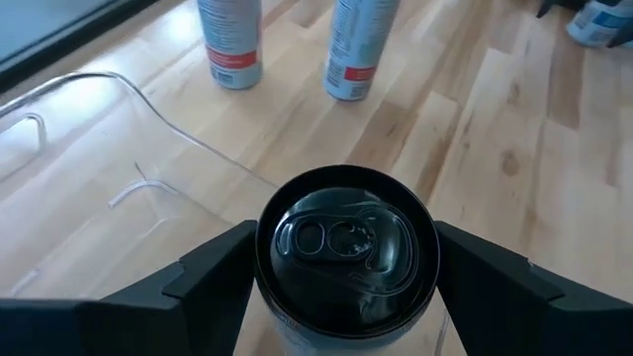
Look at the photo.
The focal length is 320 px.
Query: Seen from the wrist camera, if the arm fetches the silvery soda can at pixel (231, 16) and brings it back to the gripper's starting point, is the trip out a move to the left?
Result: yes
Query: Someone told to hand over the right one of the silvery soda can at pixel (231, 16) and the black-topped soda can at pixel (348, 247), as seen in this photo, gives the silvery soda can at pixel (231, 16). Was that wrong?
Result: yes
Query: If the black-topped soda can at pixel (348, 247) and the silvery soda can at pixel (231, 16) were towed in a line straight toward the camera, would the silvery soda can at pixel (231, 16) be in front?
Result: no
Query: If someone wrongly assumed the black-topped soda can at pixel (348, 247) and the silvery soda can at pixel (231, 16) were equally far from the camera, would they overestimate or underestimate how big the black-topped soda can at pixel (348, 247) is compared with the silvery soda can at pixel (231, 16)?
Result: overestimate
